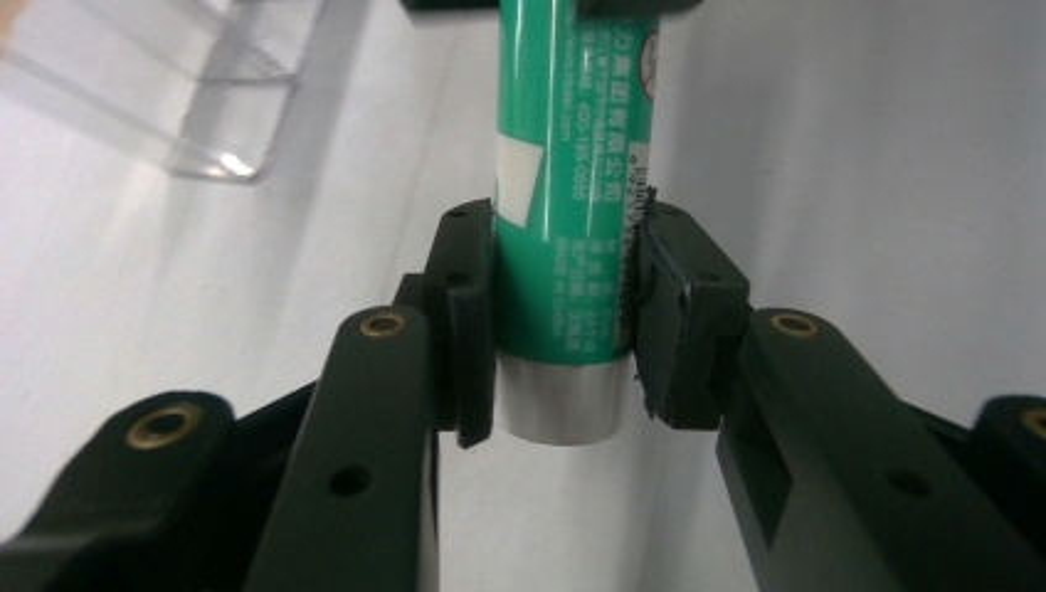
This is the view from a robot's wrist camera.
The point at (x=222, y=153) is 0.0 centimetres above the table.
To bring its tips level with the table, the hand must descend 3.9 centimetres.
